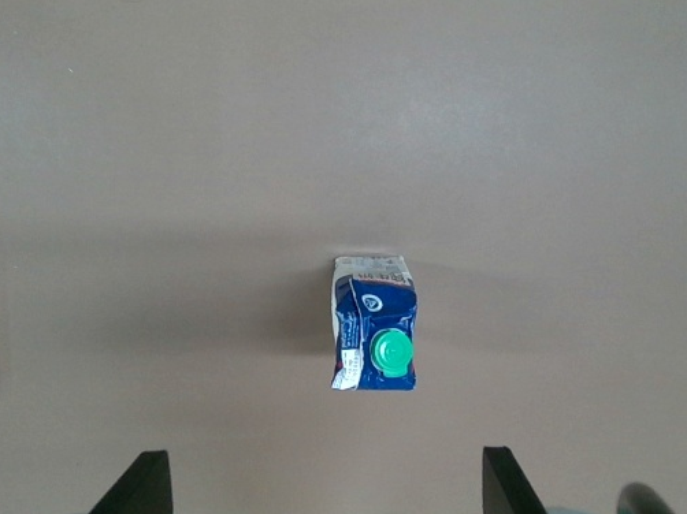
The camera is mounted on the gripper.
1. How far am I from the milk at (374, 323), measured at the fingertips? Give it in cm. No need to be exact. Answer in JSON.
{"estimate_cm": 24}
